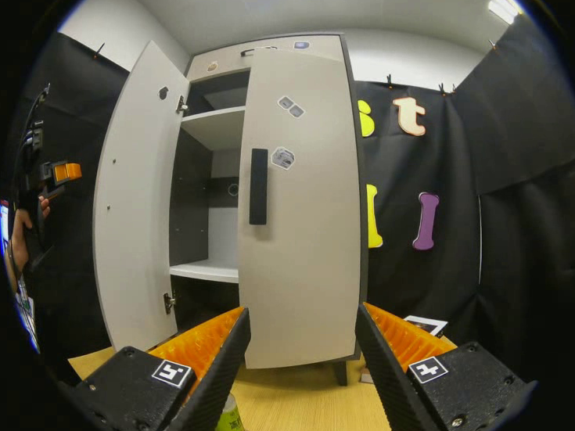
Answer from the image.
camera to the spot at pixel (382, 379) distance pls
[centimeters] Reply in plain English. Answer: Somewhere near 7.5cm.
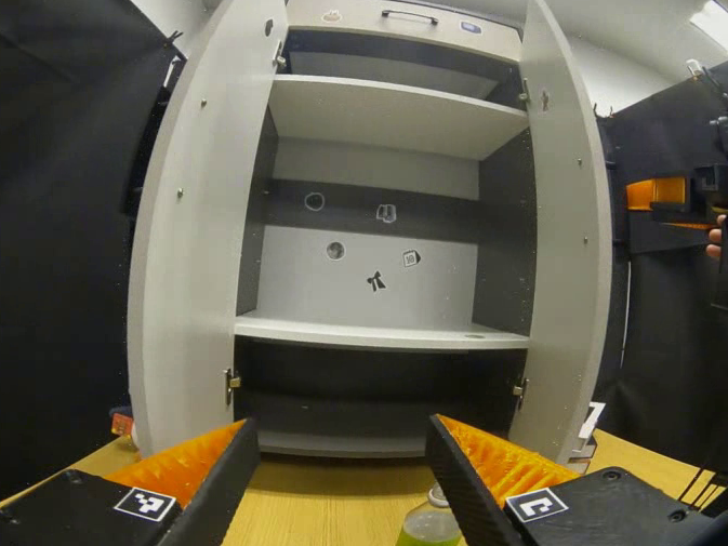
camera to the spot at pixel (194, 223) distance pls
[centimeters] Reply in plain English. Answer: Somewhere near 25.8cm.
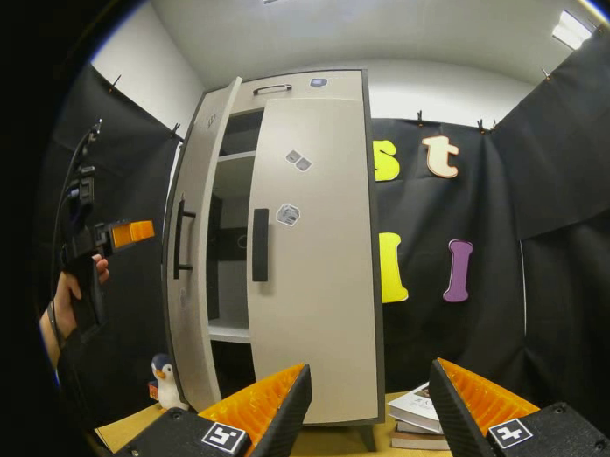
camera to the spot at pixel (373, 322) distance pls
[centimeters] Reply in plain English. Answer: Somewhere near 41.6cm.
